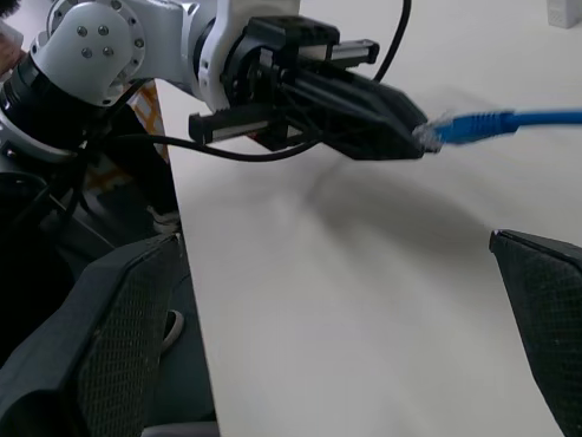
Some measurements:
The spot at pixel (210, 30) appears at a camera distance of 0.250 meters.
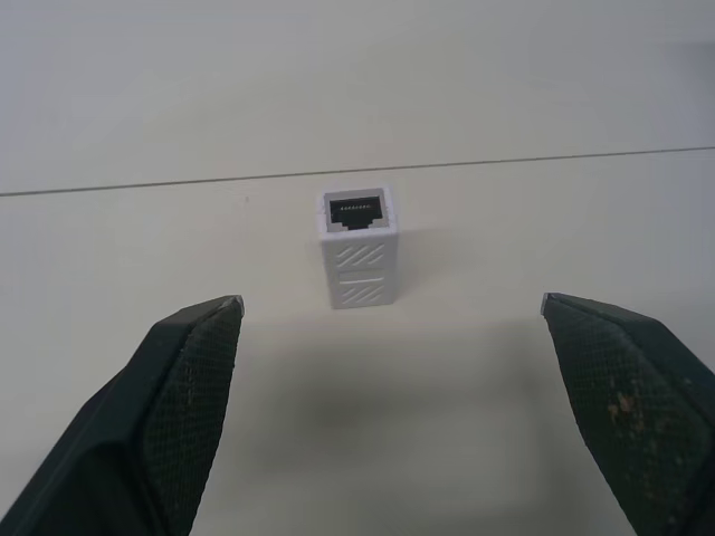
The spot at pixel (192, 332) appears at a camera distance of 0.074 meters.
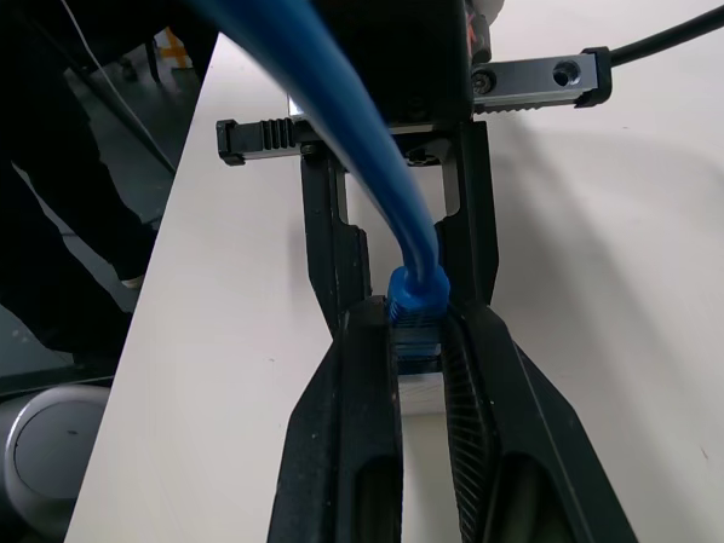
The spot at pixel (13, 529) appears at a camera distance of 0.260 meters.
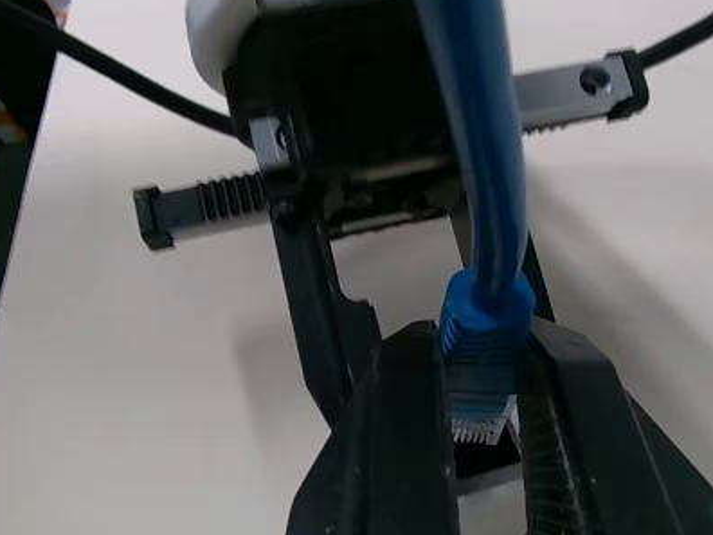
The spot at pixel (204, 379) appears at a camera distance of 0.198 meters.
